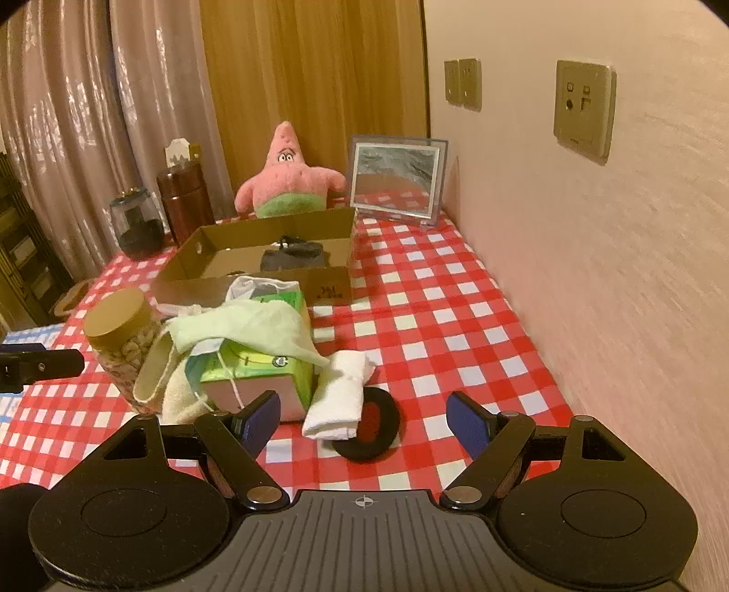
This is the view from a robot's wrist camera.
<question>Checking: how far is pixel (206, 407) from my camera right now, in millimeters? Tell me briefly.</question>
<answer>The z-distance from the camera to pixel (206, 407) is 321 millimeters.</answer>
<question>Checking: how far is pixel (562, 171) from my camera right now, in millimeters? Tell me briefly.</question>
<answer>The z-distance from the camera to pixel (562, 171) is 286 millimeters.</answer>
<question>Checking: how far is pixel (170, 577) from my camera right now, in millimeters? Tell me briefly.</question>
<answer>The z-distance from the camera to pixel (170, 577) is 32 millimeters.</answer>
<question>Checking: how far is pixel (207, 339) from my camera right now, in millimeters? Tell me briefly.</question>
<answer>The z-distance from the camera to pixel (207, 339) is 310 millimeters.</answer>
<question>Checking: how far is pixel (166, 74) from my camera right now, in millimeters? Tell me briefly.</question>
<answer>The z-distance from the camera to pixel (166, 74) is 1106 millimeters.</answer>
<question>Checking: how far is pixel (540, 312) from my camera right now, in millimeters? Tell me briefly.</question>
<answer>The z-distance from the camera to pixel (540, 312) is 385 millimeters.</answer>
